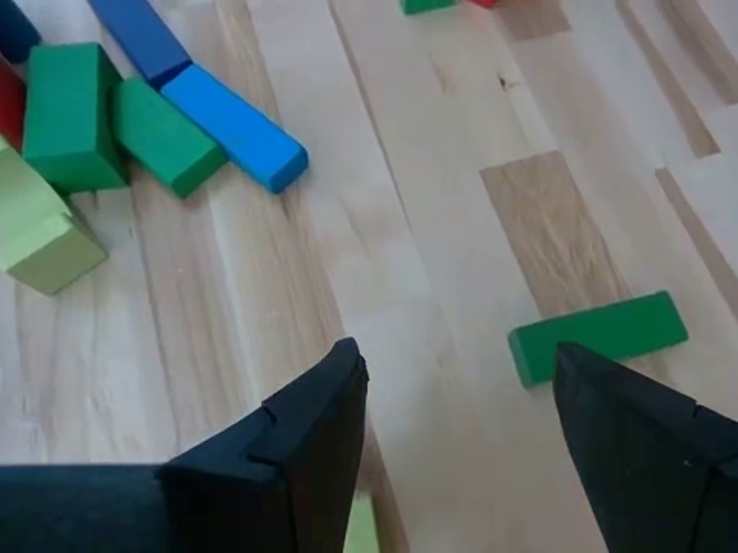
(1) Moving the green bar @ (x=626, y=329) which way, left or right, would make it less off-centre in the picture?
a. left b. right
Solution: a. left
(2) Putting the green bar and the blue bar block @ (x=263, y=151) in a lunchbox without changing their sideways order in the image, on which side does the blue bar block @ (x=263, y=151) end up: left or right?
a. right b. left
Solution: b. left
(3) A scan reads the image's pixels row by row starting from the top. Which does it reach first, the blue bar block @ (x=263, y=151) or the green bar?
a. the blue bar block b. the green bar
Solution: a. the blue bar block
